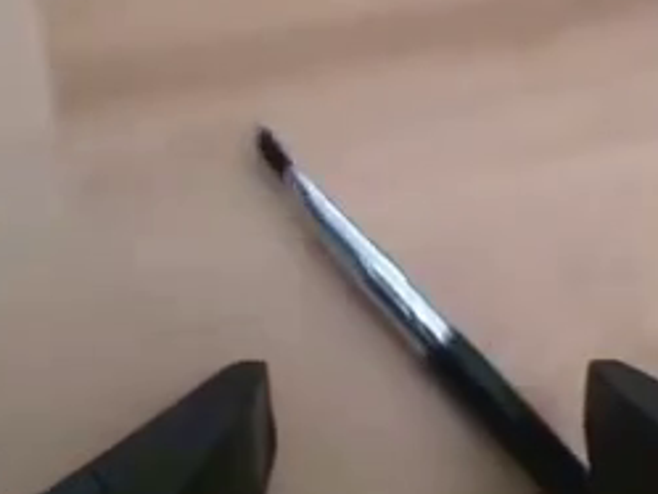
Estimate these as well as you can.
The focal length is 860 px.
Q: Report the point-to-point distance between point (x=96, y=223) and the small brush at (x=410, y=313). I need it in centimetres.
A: Approx. 4.4 cm.
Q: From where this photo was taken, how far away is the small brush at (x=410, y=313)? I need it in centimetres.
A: Approx. 11.9 cm.
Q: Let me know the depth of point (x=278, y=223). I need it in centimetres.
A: Approx. 12.1 cm.
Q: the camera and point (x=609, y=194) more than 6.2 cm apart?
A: Yes.
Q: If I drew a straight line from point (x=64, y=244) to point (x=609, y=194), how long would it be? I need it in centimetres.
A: Approx. 8.1 cm.
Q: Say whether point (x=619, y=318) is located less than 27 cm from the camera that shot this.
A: Yes.
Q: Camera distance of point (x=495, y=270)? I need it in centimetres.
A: Approx. 12.5 cm.
